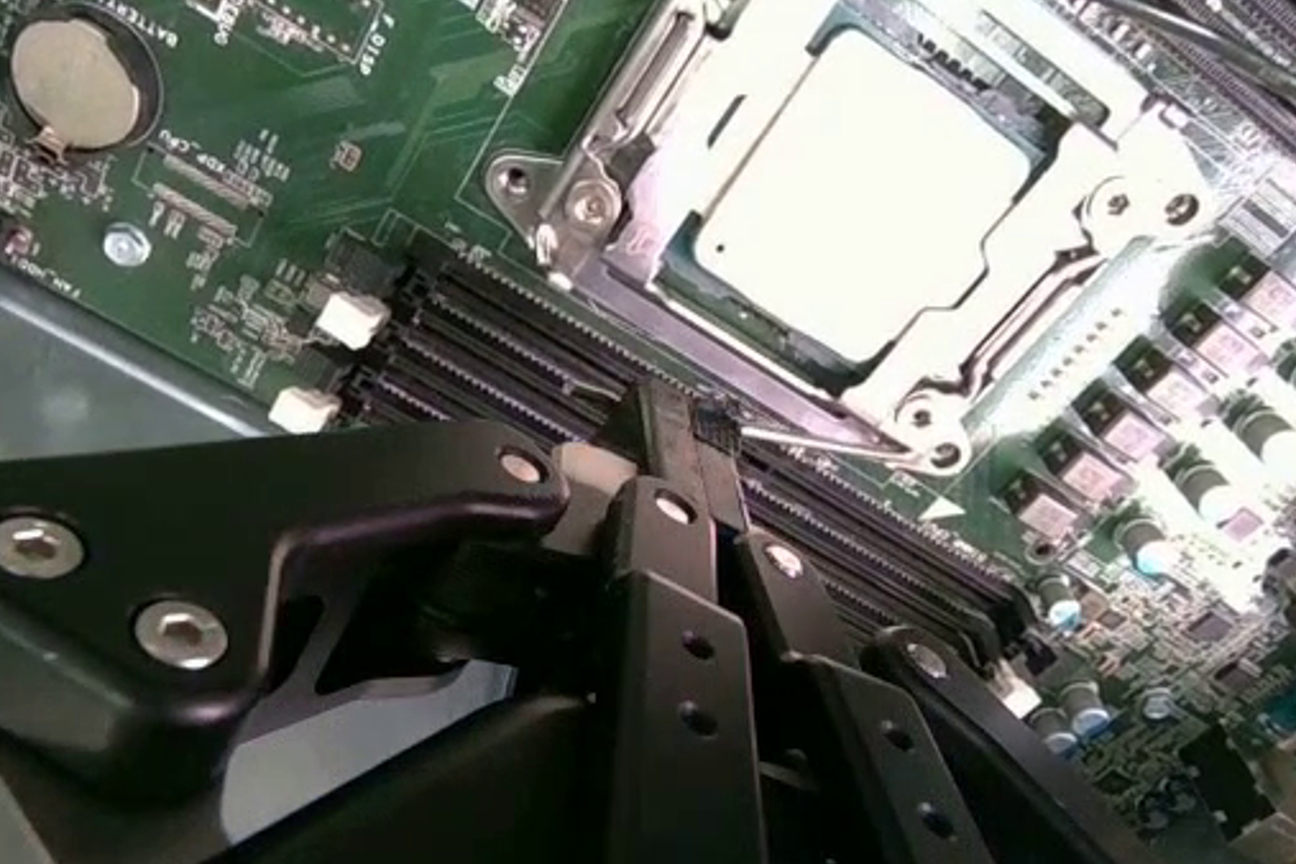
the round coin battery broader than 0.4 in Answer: Yes
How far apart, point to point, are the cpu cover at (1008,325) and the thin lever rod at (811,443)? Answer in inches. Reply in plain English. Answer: Measured point to point, the cpu cover and the thin lever rod are 1.6 in apart.
